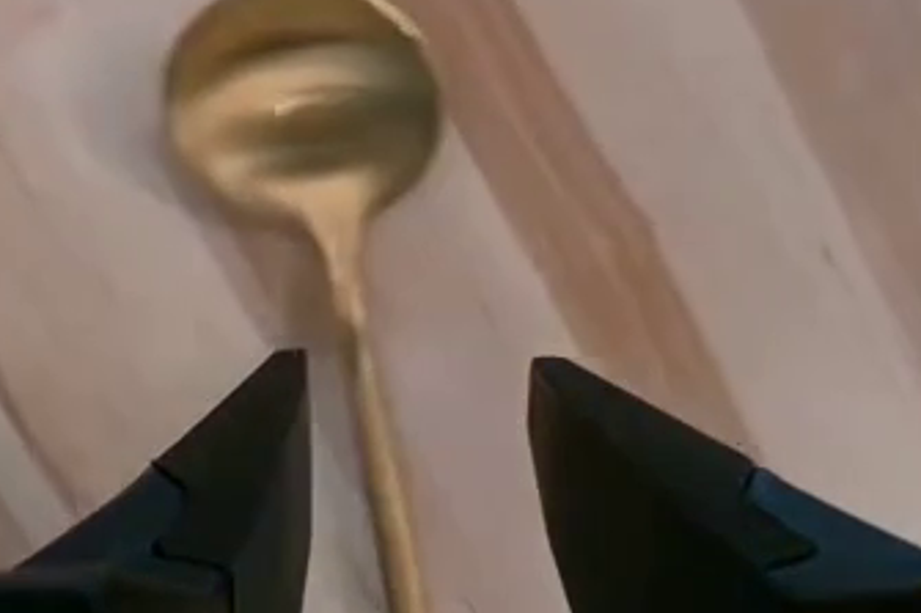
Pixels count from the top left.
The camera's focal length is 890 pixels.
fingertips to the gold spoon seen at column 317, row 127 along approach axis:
3.5 centimetres
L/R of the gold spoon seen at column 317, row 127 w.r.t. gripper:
left
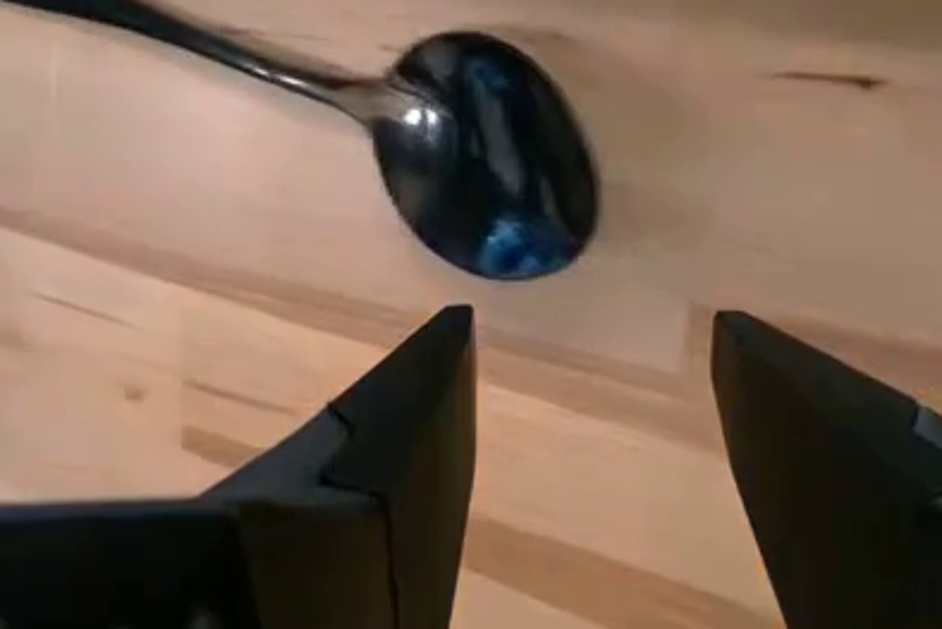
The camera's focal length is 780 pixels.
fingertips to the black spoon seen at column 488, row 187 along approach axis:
2.3 centimetres
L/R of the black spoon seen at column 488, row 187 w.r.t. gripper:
left
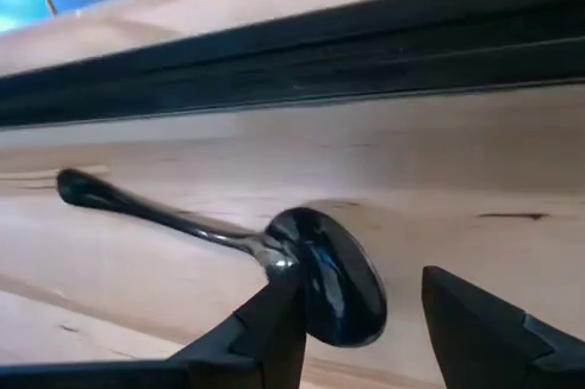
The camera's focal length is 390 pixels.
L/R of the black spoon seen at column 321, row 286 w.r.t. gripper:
left
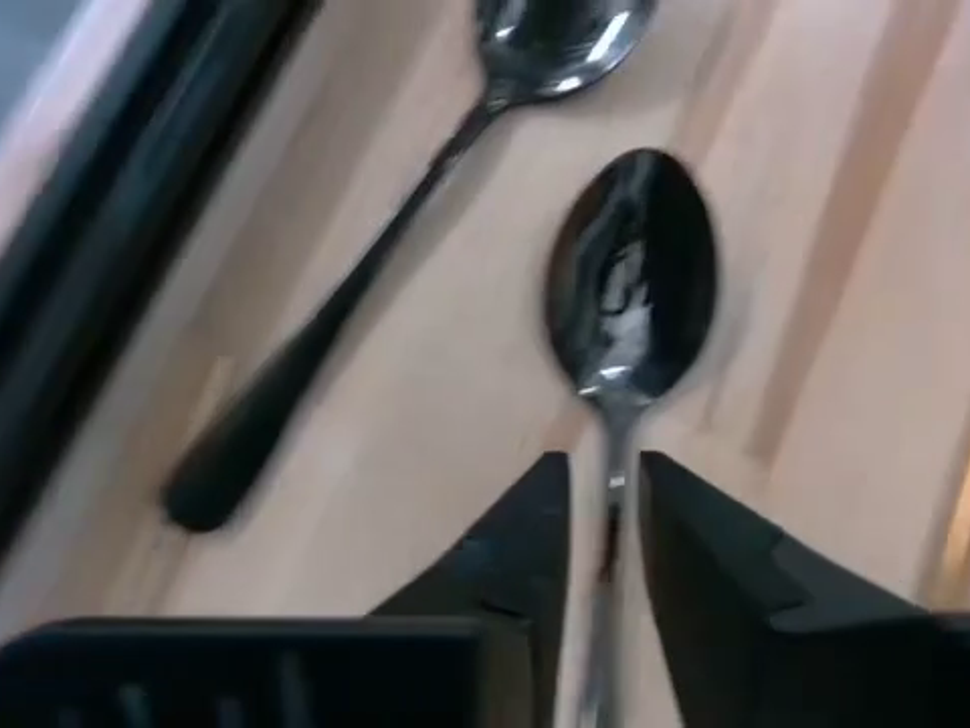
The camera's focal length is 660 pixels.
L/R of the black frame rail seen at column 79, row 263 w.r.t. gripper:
left
